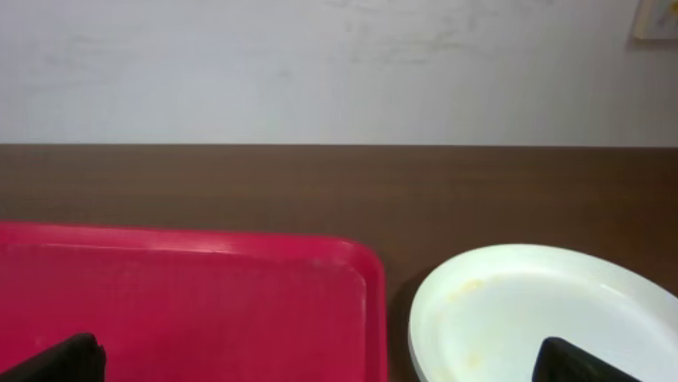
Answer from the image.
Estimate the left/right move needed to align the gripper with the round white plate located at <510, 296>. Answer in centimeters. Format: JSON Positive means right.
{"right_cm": 14.5}
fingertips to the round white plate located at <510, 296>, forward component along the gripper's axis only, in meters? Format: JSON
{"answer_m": 0.205}
